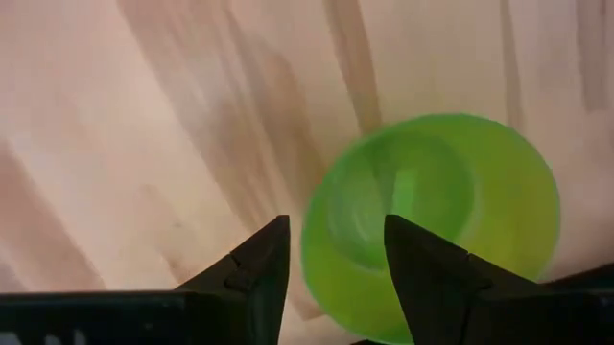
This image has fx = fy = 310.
depth to the spot at pixel (x=552, y=134) (millimeters)	197
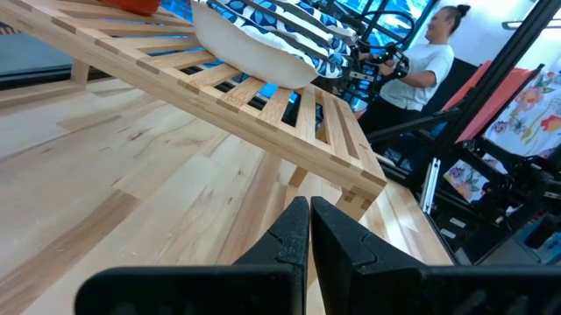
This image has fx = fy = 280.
depth to the spot at pixel (x=543, y=96) (millimeters)	2966
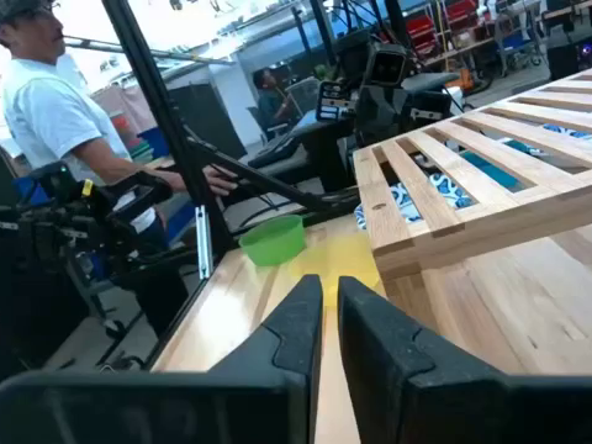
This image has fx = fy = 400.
depth to the spot at pixel (x=516, y=354) (millimeters)	304
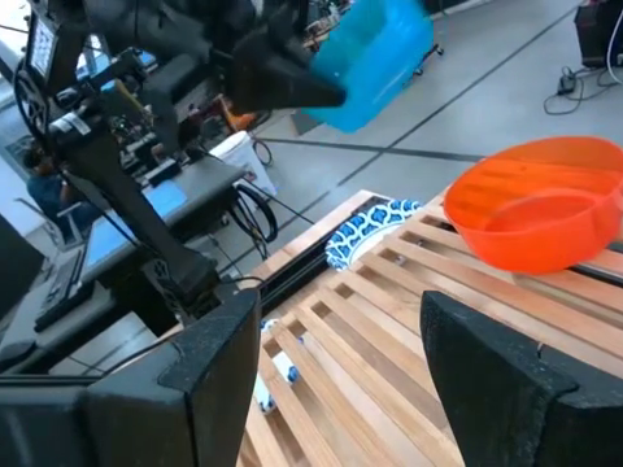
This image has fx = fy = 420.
depth to the spot at pixel (x=62, y=123) (millimeters)	540
